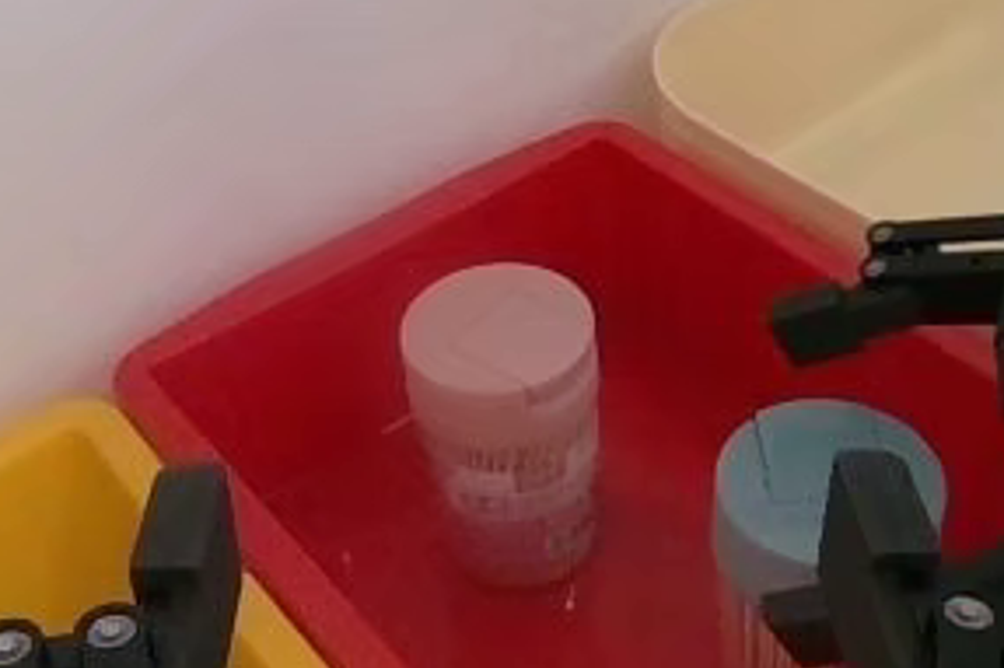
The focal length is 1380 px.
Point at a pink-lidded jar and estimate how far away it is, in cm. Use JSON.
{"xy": [498, 344], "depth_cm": 34.0}
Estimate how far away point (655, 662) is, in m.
0.365
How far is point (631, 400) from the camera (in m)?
0.433
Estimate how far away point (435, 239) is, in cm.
40.6
